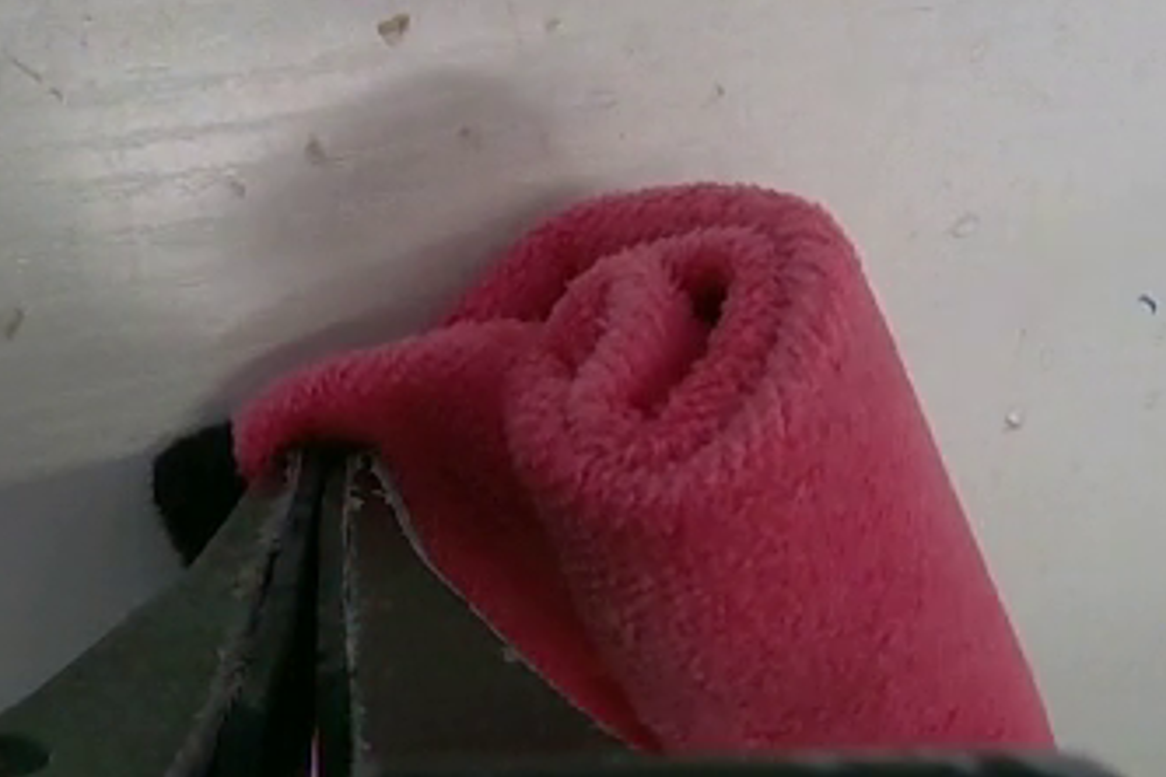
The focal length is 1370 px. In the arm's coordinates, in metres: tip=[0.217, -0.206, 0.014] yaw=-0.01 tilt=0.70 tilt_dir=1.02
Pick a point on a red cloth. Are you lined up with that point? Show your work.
Red cloth: pixel (656, 449)
Going straight down, the gripper lands at: (306, 444)
Offset right in the image ≈ 0.021 m
Offset up in the image ≈ 0.011 m
Image right, in the arm's axes = (cos(yaw), sin(yaw)) = (cos(-0.01), sin(-0.01)) = (1.000, -0.010)
Image up, in the arm's axes = (-sin(yaw), cos(yaw)) = (0.010, 1.000)
Move = offset right × image right + offset up × image up = 0.021 × (1.000, -0.010) + 0.011 × (0.010, 1.000) = (0.021, 0.011) m
New position = tip + move = (0.217, -0.206) + (0.021, 0.011) = (0.238, -0.195) m
Distance to move = √(0.021² + 0.011²) = 0.024 m
Lined up (within 0.02 m)? 0.024 ≥ 0.02, so no
